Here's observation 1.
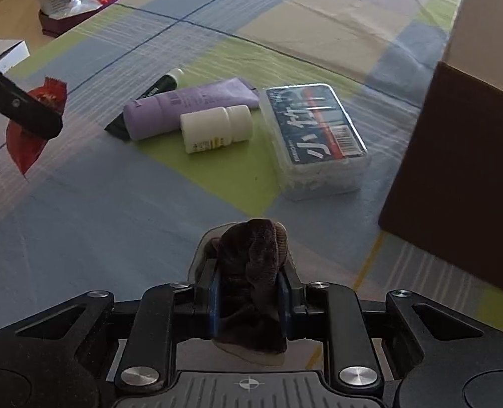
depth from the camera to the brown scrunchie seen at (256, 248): 12.9 cm
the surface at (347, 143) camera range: 22.5 cm
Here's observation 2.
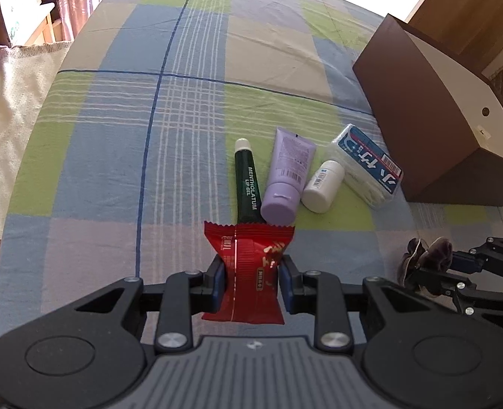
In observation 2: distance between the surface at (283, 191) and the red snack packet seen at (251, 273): 9.2 cm
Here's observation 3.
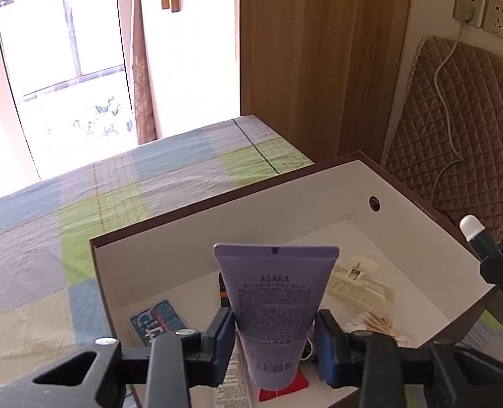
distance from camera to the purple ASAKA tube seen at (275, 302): 12.7 cm
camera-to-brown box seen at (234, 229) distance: 42.9 cm
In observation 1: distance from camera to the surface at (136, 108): 25.1 cm
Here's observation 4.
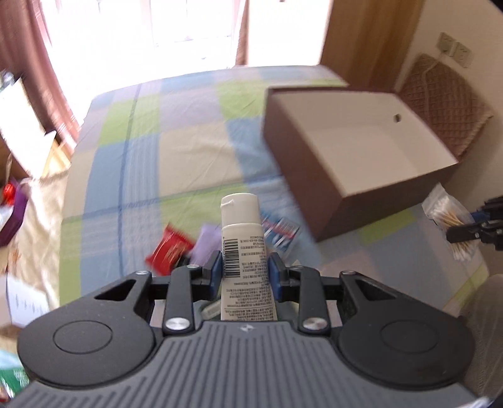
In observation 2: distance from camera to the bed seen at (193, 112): 26.2 cm
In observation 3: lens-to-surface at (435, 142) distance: 84.1 cm
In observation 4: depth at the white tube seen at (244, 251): 14.5 cm
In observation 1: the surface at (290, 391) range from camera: 5.7 cm
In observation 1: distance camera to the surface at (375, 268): 20.7 cm
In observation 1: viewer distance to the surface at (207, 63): 33.1 cm
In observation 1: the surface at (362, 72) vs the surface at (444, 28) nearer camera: the surface at (362, 72)
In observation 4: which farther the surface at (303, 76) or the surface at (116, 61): the surface at (116, 61)
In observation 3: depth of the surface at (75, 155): 213.6 cm
